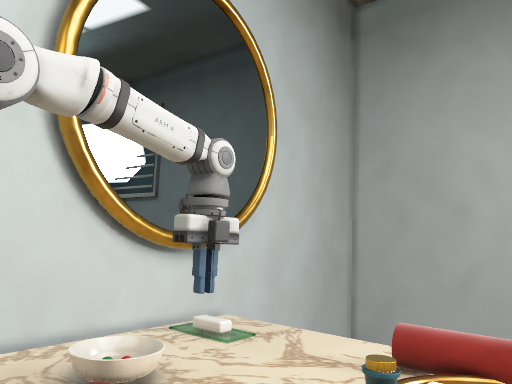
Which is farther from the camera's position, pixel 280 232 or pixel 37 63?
pixel 280 232

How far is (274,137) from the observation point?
1.804m

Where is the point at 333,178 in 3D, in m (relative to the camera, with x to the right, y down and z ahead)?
(0.443, -0.077, 2.352)

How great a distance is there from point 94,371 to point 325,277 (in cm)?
164.2

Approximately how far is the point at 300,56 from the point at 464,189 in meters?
1.106

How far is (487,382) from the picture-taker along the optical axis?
0.820 meters

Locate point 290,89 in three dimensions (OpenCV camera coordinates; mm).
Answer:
(170, -505, 2027)

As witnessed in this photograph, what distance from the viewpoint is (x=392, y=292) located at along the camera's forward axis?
2.330 m

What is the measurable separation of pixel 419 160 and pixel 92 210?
5.970ft

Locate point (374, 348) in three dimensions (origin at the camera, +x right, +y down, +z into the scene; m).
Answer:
(0.327, 0.432, 1.134)

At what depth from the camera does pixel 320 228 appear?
2.210 metres

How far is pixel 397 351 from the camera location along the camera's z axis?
93.7cm

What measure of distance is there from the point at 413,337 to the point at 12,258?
966mm

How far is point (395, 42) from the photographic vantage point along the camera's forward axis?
2.492m

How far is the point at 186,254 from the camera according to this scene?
1.446m

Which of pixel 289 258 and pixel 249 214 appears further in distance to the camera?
pixel 289 258

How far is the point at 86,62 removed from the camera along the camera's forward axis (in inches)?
20.65

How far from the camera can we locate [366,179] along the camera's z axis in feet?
8.216

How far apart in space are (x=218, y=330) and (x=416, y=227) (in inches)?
59.03

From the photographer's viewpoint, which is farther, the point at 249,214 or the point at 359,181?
the point at 359,181

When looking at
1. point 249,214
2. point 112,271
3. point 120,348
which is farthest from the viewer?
point 249,214

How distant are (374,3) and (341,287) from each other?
1.782 m

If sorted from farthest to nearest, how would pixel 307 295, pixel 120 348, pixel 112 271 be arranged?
pixel 307 295, pixel 112 271, pixel 120 348
